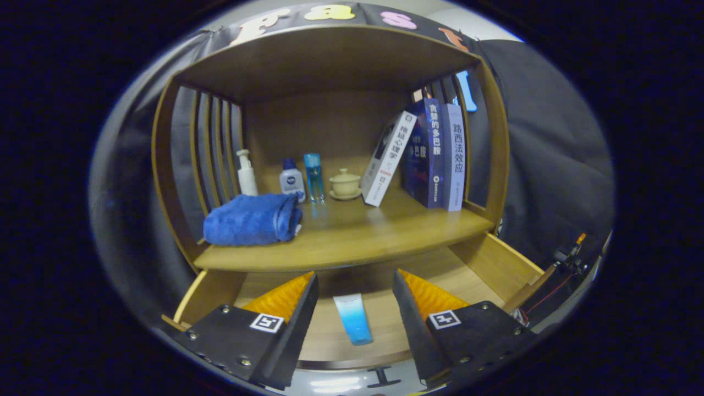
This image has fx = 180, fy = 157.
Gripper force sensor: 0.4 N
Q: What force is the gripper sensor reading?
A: The gripper force sensor reads 0.4 N.
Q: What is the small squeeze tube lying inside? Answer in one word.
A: Drawer
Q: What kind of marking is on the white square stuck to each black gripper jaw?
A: a black-and-white fiducial marker
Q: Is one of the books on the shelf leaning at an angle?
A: Yes, a white book is leaning to one side.
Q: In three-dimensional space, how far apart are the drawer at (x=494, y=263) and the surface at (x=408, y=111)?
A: About 42.0 cm.
